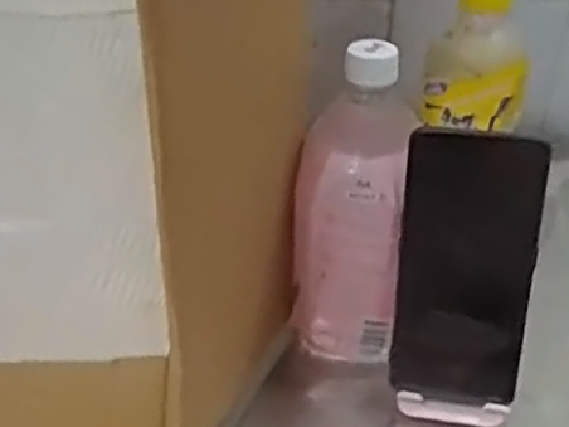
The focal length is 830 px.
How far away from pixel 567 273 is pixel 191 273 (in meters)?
0.345

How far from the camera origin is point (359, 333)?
526 millimetres

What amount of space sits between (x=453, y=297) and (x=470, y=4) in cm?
18.9

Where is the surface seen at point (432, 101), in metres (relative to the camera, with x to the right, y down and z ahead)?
(0.098, -0.073, 0.559)

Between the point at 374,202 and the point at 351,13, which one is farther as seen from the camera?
the point at 351,13

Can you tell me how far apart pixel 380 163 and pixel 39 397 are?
25.7cm

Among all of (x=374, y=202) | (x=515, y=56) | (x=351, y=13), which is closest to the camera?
(x=374, y=202)

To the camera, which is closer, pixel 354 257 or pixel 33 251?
pixel 354 257

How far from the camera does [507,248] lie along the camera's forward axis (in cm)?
46.8

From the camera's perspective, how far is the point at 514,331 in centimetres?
48.0

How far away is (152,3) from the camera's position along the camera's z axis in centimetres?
32.4

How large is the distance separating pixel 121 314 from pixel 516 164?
34.6 centimetres

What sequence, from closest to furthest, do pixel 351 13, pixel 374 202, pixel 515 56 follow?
pixel 374 202
pixel 515 56
pixel 351 13

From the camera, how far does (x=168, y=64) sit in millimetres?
338

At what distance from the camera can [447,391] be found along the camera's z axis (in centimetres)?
49.6

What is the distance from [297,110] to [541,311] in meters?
0.239

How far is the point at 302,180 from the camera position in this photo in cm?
50.2

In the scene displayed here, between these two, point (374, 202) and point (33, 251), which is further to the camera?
point (33, 251)

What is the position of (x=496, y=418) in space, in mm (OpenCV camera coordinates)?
(129, 124, 495)

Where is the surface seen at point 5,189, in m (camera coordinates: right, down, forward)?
(-0.177, -0.014, 0.534)

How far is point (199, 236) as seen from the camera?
0.394 m

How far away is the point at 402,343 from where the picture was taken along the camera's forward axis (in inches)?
19.37

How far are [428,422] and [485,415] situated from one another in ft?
0.119
